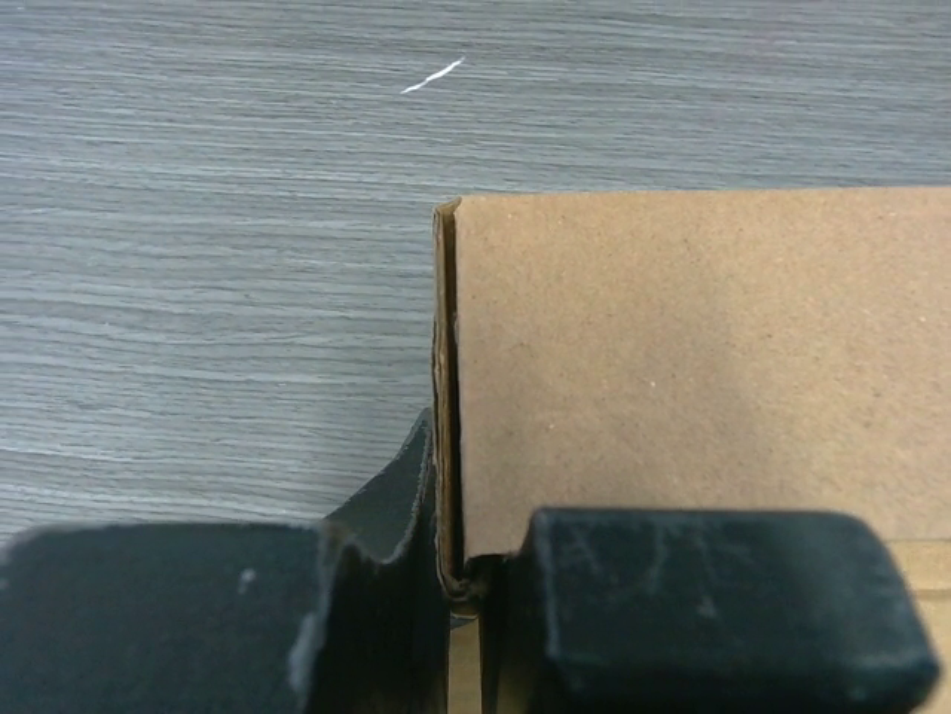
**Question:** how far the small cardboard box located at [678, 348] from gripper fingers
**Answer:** 90 millimetres

